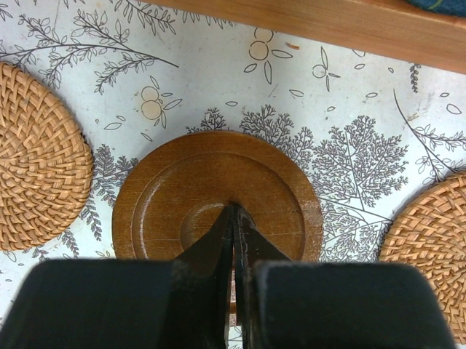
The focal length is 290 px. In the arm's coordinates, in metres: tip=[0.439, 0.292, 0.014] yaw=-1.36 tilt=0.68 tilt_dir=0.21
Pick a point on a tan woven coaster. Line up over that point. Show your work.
Tan woven coaster: at (46, 158)
Going straight down, the gripper lands at: (234, 209)
Offset right in the picture ≈ -0.095 m
Offset up in the picture ≈ 0.030 m
Picture right, in the arm's axes = (cos(yaw), sin(yaw)) = (cos(-1.36), sin(-1.36)) = (0.209, -0.978)
Picture up, in the arm's axes = (-sin(yaw), cos(yaw)) = (0.978, 0.209)
Move = offset right · picture right + offset up · picture up = -0.095 · (0.209, -0.978) + 0.030 · (0.978, 0.209) = (0.009, 0.099) m
New position = tip + move = (0.439, 0.292) + (0.009, 0.099) = (0.448, 0.391) m
Length of the move = √(0.009² + 0.099²) = 0.099 m
Lined up already (within 0.02 m)? 0.099 ≥ 0.02, so no
